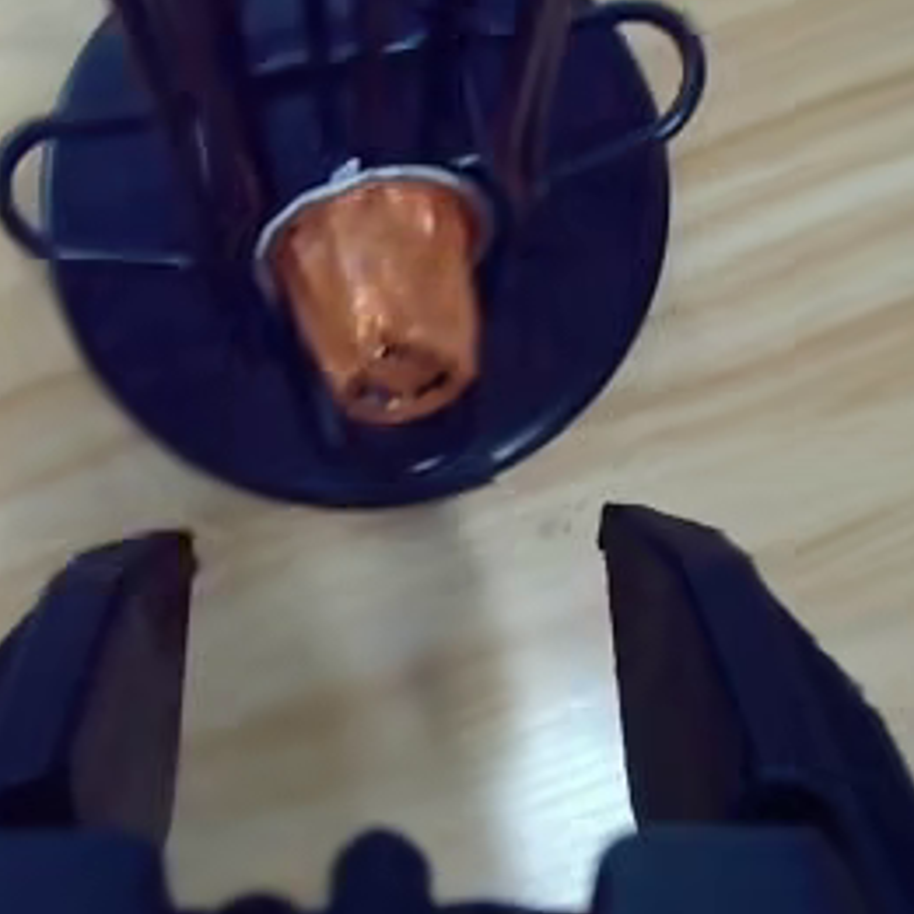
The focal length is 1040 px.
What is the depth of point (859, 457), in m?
0.185
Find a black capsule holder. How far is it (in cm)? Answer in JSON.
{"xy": [145, 313], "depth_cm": 18.2}
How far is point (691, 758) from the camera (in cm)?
8.6
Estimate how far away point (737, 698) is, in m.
0.079
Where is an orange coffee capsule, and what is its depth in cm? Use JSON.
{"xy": [383, 306], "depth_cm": 14.8}
